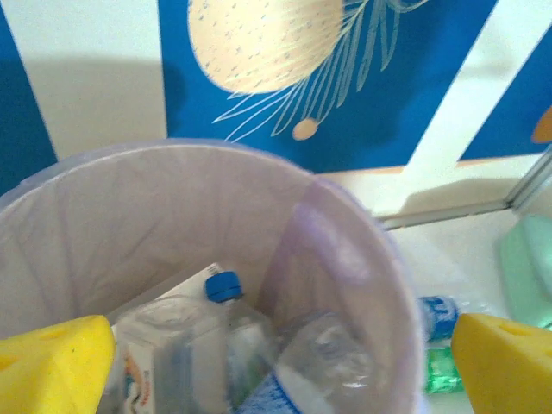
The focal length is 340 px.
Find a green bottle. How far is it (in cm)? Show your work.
Position in the image: (443, 377)
Opposite edges: (444, 348), (444, 392)
Apparent size = 392 - 348 = 44 px
Physical size: about 5.4 cm
Distance from the camera = focal length * physical size / apparent size = 340 * 5.4 / 44 = 41.7 cm
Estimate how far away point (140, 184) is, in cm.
28.0
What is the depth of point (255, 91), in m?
0.41
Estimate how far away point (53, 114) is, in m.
0.35
